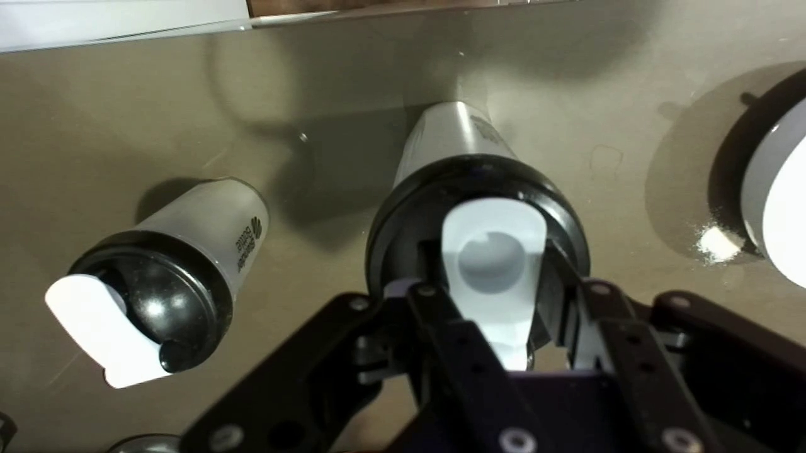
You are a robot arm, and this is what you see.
Input: Length of the white flip cap at pixel (85, 304) (longest side)? Roughly is fine. Spell it out.
Output: Seventy-three millimetres.
Input: Please tell me the depth of the white flip cap at pixel (85, 304) as seen from the camera. Roughly is fine. Spell it out.
Output: Two hundred forty-one millimetres.
